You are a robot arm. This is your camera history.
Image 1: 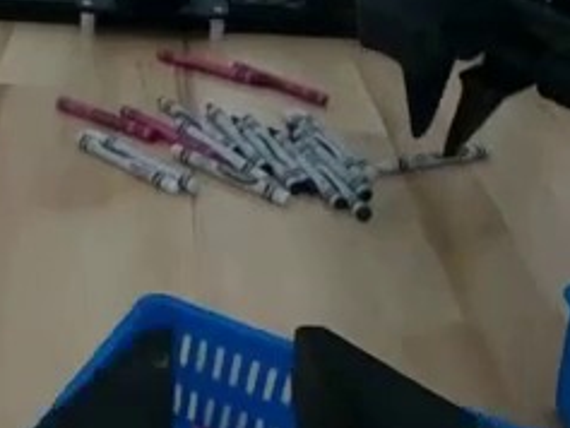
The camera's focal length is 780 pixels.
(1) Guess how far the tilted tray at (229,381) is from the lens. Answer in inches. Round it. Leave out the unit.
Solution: 12
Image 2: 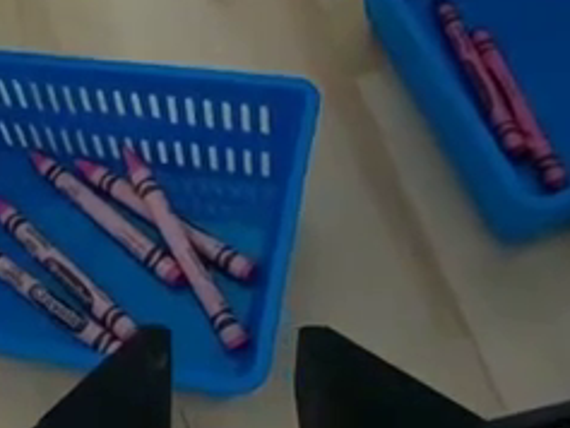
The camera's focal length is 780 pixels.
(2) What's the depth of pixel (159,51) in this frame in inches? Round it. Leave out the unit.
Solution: 14
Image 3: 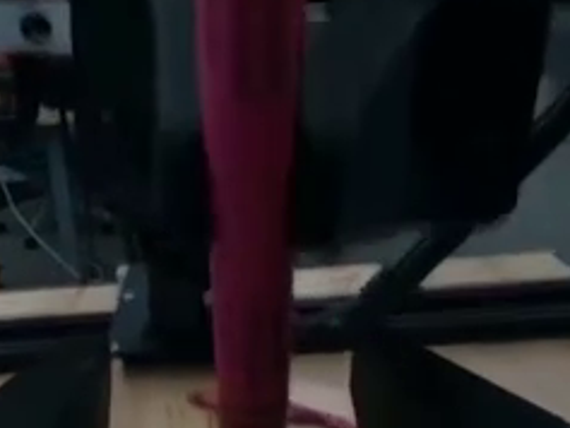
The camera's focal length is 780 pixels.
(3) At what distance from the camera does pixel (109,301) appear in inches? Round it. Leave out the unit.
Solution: 28
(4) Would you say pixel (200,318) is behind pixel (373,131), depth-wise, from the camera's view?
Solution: Yes.
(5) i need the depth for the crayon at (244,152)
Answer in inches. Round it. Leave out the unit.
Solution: 3
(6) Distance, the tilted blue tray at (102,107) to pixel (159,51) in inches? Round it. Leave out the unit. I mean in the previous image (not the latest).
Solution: 3
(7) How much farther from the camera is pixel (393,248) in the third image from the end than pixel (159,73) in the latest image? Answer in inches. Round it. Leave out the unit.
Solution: 14
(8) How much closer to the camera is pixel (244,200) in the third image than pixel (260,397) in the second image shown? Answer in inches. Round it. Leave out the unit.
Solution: 8
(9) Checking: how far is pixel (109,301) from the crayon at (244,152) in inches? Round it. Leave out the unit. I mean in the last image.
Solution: 27
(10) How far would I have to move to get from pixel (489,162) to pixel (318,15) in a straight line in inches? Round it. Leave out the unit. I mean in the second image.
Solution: 5
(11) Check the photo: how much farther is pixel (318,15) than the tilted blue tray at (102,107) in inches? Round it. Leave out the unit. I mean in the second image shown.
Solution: 3
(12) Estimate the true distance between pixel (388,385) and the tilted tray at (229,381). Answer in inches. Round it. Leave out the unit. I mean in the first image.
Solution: 8
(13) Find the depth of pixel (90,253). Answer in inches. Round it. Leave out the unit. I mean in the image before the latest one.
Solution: 12
